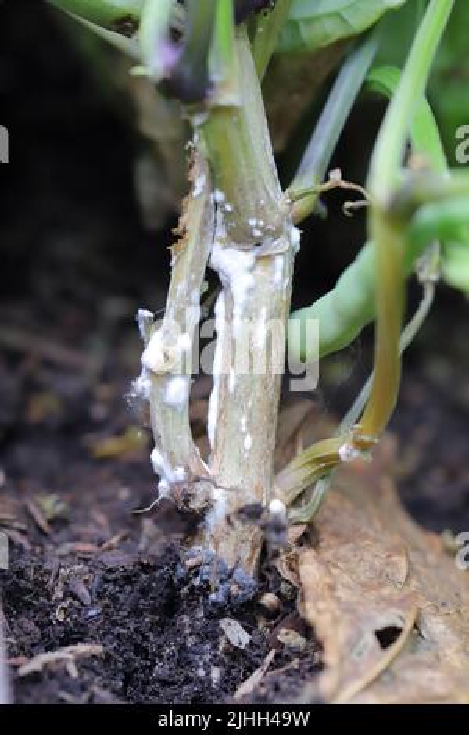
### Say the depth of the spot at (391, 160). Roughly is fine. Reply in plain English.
Along the camera's viewing axis, the spot at (391, 160) is 167 mm out.

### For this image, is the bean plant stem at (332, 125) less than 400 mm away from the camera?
yes

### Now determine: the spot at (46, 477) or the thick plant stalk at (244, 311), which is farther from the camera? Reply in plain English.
As for the spot at (46, 477) and the thick plant stalk at (244, 311), the farther away is the spot at (46, 477).

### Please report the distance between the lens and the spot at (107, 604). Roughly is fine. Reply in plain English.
The camera depth at the spot at (107, 604) is 199 mm.

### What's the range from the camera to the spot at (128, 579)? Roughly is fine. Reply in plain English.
Measured from the camera, the spot at (128, 579) is 203 mm away.

